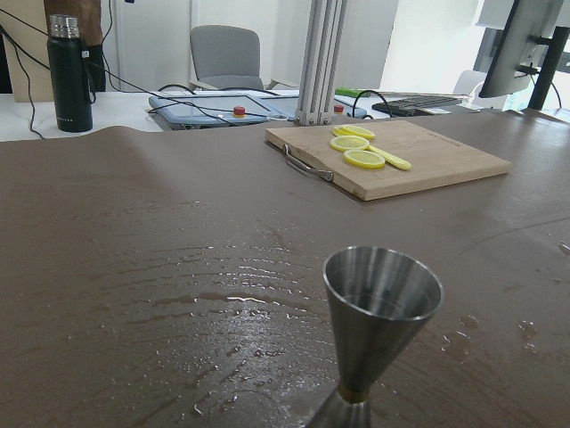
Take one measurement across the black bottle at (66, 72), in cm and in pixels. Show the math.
Actual span ~ 6.9 cm
Opposite edges: (51, 74), (86, 71)
Apparent span = sqrt((86 - 51)**2 + (74 - 71)**2) = 35 px
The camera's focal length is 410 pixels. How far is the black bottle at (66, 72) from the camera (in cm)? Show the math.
Distance = focal length * actual span / apparent span = 410 * 6.9 / 35 = 80.8 cm
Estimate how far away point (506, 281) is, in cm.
38.9
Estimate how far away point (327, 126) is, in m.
0.72
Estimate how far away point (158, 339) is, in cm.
27.5
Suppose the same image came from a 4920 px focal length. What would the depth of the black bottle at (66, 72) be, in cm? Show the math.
Distance = focal length * actual span / apparent span = 4920 * 6.9 / 35 = 969.9 cm
